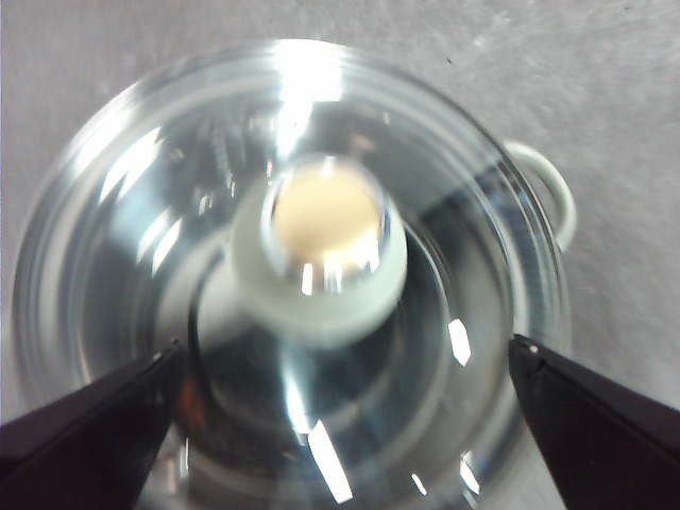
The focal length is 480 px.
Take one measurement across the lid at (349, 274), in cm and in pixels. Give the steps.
Actual size ≈ 25.1 cm
Opposite edges: (17, 274), (560, 274)
Size in the image = 560 − 17 = 543 px
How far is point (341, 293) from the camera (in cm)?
17.8
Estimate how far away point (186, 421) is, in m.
0.25
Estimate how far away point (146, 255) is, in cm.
25.4
